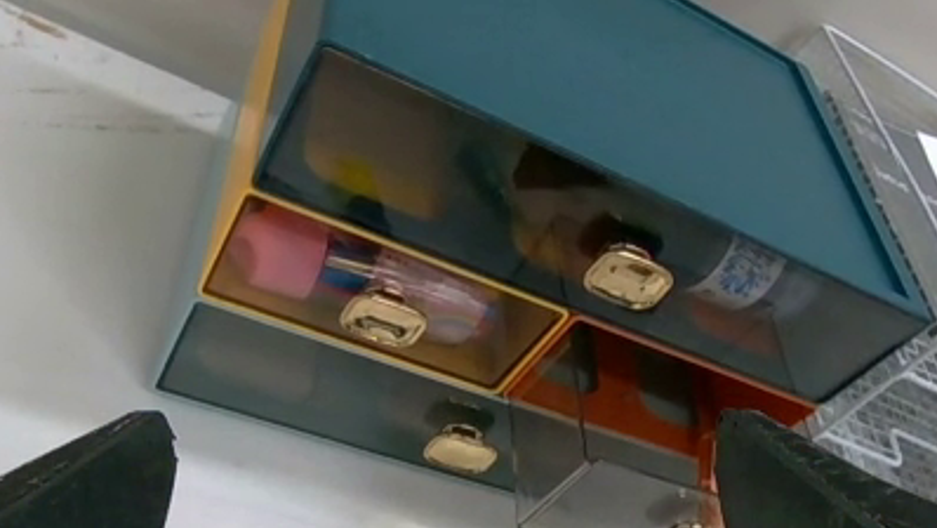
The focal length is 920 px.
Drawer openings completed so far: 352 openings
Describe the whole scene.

A tilted view shows a small set of drawers in blue-teal, yellow and orange, with see-through fronts and shiny gold-coloured knobs. Various items can be seen inside, and one lower drawer is pulled open. Dark gripper fingers show at the bottom corners, and there is a clear container and some white wire mesh on the right.

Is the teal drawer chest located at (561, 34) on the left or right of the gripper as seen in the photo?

right

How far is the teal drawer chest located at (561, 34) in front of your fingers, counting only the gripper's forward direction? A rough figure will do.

~31 centimeters

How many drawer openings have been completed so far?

So far, 352 drawer openings have been completed.

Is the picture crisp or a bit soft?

A bit soft.

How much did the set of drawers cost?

Can't tell from the photo.

